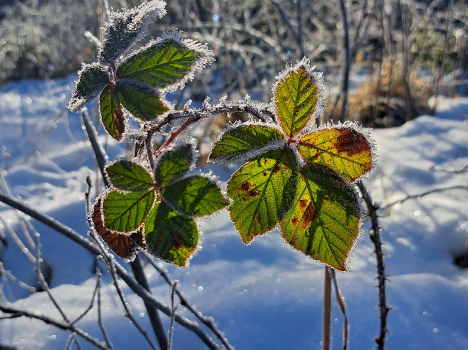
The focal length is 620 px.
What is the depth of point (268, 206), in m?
0.389
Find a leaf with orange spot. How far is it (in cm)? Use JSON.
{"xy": [323, 216], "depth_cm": 39.5}
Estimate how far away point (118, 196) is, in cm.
37.1
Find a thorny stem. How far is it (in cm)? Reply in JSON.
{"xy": [207, 114], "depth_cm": 38.2}
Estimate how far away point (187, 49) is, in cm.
37.9
